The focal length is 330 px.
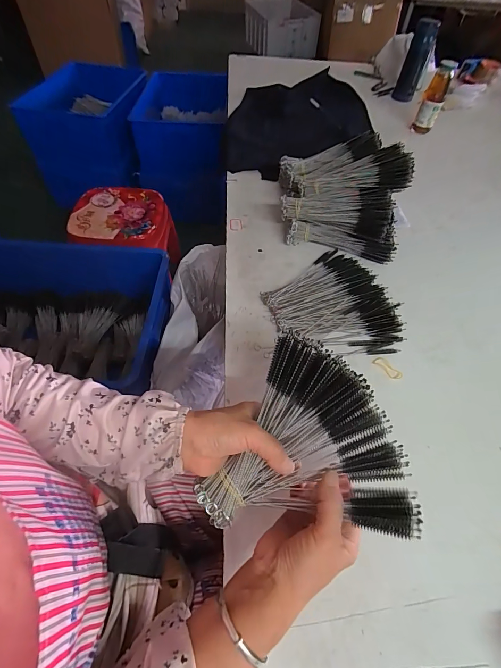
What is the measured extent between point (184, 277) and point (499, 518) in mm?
775

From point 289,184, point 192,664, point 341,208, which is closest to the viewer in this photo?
point 192,664

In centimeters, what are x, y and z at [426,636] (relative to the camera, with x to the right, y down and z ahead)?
(16.9, 29.1, 31.3)

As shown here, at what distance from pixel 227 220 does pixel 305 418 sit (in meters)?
0.512

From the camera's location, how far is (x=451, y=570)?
34.7 cm

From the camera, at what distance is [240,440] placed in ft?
0.968

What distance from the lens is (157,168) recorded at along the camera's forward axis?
1.515 metres

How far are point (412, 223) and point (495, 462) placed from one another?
0.507 metres

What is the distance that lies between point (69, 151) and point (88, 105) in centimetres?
38.5

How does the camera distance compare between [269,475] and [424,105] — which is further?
[424,105]

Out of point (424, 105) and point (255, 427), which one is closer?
point (255, 427)

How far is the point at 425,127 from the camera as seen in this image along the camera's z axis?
0.938 meters

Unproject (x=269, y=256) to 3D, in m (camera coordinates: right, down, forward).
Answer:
(0.038, -0.151, 0.635)

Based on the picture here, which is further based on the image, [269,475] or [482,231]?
[482,231]

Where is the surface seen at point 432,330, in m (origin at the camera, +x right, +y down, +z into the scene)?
(0.299, -0.006, 0.534)

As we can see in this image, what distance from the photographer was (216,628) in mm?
254

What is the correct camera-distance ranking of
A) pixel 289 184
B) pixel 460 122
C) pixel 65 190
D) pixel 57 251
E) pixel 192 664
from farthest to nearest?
1. pixel 65 190
2. pixel 460 122
3. pixel 57 251
4. pixel 289 184
5. pixel 192 664

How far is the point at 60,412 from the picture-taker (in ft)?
0.974

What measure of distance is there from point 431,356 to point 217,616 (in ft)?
1.424

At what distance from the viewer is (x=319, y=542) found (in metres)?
0.265

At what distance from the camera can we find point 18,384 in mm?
293

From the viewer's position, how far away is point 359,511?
0.285m

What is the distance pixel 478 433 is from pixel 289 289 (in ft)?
1.115
